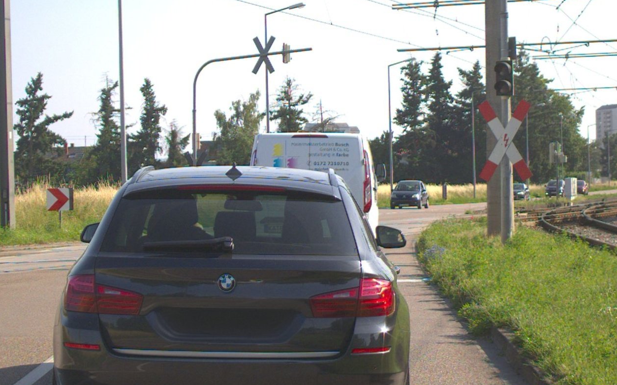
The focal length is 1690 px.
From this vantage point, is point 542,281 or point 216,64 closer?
point 542,281

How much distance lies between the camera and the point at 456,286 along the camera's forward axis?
762 inches

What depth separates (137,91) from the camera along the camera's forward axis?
45.6m

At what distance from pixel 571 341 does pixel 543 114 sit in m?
14.0

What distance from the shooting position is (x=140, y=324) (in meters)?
7.90

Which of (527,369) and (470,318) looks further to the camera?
(470,318)

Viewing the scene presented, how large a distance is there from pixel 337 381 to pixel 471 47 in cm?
5030

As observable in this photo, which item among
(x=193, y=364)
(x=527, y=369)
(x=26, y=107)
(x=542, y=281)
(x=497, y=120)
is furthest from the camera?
(x=26, y=107)

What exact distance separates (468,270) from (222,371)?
12425mm

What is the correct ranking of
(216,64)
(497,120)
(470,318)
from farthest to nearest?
(216,64) > (497,120) > (470,318)

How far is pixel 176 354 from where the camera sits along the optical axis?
25.8ft

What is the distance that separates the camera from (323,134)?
2386cm

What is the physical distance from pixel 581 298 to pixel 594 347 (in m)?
3.70

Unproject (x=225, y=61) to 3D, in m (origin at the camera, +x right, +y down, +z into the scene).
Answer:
(-2.78, -4.34, 56.24)

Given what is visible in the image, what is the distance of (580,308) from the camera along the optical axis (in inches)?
556

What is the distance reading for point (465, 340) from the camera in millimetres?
14438

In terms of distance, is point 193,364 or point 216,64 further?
point 216,64

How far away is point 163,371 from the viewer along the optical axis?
7.84 meters

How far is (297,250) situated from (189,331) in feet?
2.09

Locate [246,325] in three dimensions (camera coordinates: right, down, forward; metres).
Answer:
(-0.29, 0.62, 7.89)

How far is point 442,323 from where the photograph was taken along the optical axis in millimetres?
15764

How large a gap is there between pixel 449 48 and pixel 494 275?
40.1 m

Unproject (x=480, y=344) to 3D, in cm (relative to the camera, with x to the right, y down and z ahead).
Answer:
(142, 125, 1396)
